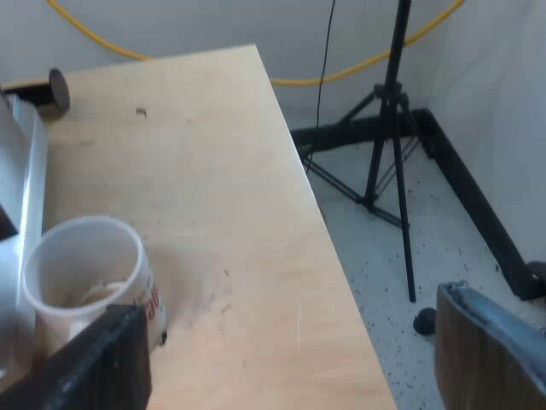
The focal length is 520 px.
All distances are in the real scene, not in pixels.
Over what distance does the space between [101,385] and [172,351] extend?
1.143ft

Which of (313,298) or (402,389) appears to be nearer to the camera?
(313,298)

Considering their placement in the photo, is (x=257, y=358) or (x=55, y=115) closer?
(x=257, y=358)

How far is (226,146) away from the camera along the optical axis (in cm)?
57.4

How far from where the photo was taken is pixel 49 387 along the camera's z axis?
0.077 metres

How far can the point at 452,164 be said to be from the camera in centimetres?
148.6

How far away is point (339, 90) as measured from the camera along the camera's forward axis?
56.90 inches

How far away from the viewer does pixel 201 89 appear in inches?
25.09

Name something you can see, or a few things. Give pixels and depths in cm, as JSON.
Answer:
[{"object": "table", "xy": [213, 171], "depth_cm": 55.0}, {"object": "machine", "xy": [26, 179], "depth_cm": 46.9}, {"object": "tripod", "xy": [394, 85], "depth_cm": 111.0}, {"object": "mug", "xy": [81, 273], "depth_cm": 41.9}]

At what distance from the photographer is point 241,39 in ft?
4.053

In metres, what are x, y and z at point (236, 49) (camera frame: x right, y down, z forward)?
(-0.058, -0.217, 0.691)

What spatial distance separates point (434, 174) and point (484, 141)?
0.239 meters

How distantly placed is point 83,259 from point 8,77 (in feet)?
3.148

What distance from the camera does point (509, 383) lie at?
8.3cm

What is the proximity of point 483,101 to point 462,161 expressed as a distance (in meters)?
0.195

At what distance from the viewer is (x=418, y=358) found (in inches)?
46.95

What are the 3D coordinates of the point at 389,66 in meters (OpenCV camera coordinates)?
(0.227, -0.309, 1.094)

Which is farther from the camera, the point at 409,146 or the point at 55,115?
the point at 409,146
